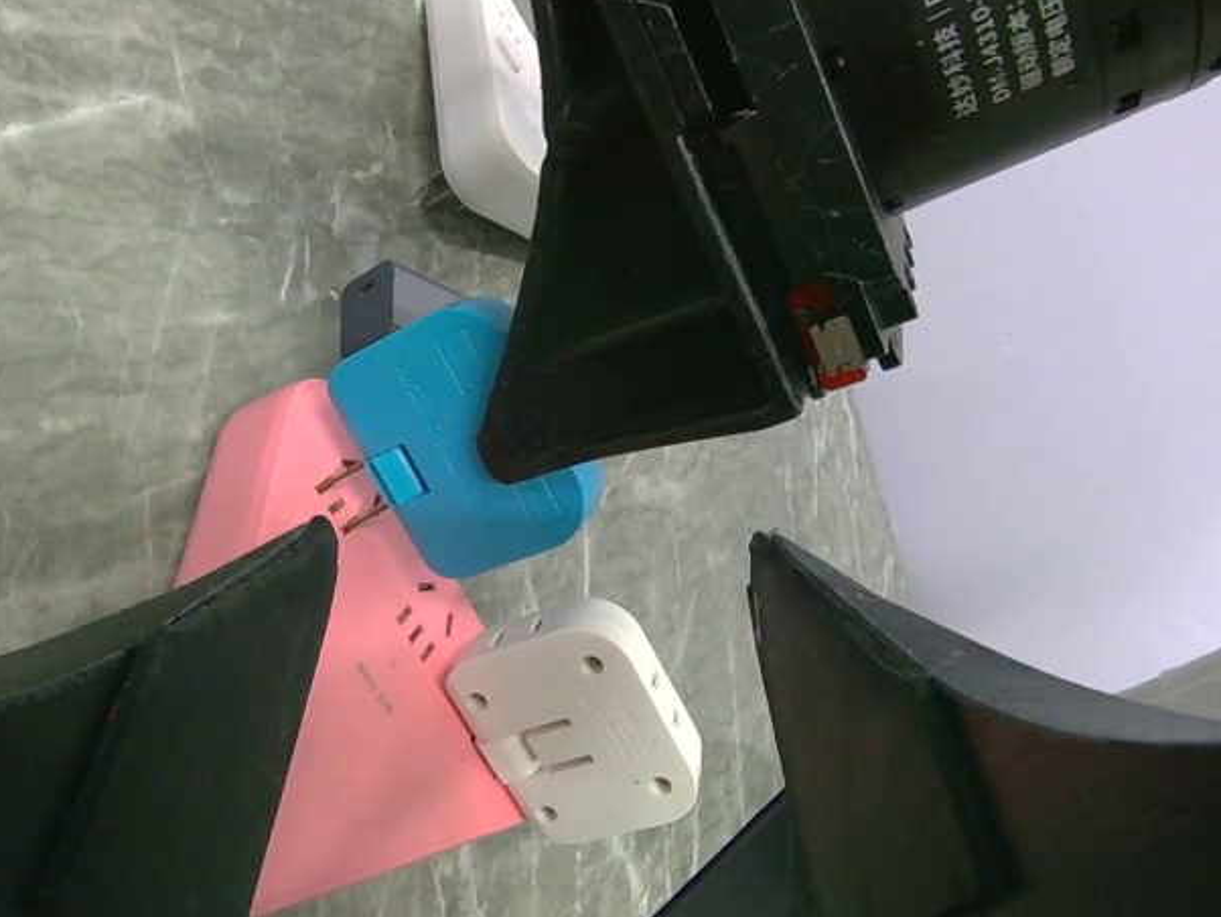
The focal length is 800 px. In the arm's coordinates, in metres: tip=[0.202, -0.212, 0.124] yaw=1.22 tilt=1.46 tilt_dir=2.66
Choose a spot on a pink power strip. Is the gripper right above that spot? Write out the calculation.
Pink power strip: pixel (392, 786)
Where the gripper would land: (214, 642)
Error right in the picture ≈ 0.030 m
Error up in the picture ≈ -0.035 m
Picture right, in the arm's axes = (cos(yaw), sin(yaw)) = (cos(1.22), sin(1.22)) = (0.344, 0.939)
Picture up, in the arm's axes = (-sin(yaw), cos(yaw)) = (-0.939, 0.344)
Move = error right × picture right + error up × picture up = 0.030 × (0.344, 0.939) + (-0.035) × (-0.939, 0.344) = (0.043, 0.016) m
Target = tip + move = (0.202, -0.212) + (0.043, 0.016) = (0.245, -0.196) m
Length of the move = √(0.043² + 0.016²) = 0.046 m
Lined up (within 0.02 m)? 0.046 ≥ 0.02, so no
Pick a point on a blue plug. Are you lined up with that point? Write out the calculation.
Blue plug: pixel (408, 396)
Where the gripper would land: (214, 642)
Error right in the picture ≈ -0.003 m
Error up in the picture ≈ 0.049 m
Picture right, in the arm's axes = (cos(yaw), sin(yaw)) = (cos(1.22), sin(1.22)) = (0.344, 0.939)
Picture up, in the arm's axes = (-sin(yaw), cos(yaw)) = (-0.939, 0.344)
Move = error right × picture right + error up × picture up = -0.003 × (0.344, 0.939) + 0.049 × (-0.939, 0.344) = (-0.047, 0.014) m
Target = tip + move = (0.202, -0.212) + (-0.047, 0.014) = (0.155, -0.198) m
Length of the move = √((-0.047)² + 0.014²) = 0.049 m
Lined up (within 0.02 m)? 0.049 ≥ 0.02, so no
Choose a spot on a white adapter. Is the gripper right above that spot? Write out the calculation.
White adapter: pixel (577, 715)
Where the gripper would land: (214, 642)
Error right in the picture ≈ 0.062 m
Error up in the picture ≈ -0.017 m
Picture right, in the arm's axes = (cos(yaw), sin(yaw)) = (cos(1.22), sin(1.22)) = (0.344, 0.939)
Picture up, in the arm's axes = (-sin(yaw), cos(yaw)) = (-0.939, 0.344)
Move = error right × picture right + error up × picture up = 0.062 × (0.344, 0.939) + (-0.017) × (-0.939, 0.344) = (0.037, 0.052) m
Target = tip + move = (0.202, -0.212) + (0.037, 0.052) = (0.239, -0.160) m
Length of the move = √(0.037² + 0.052²) = 0.064 m
Lined up (within 0.02 m)? 0.064 ≥ 0.02, so no
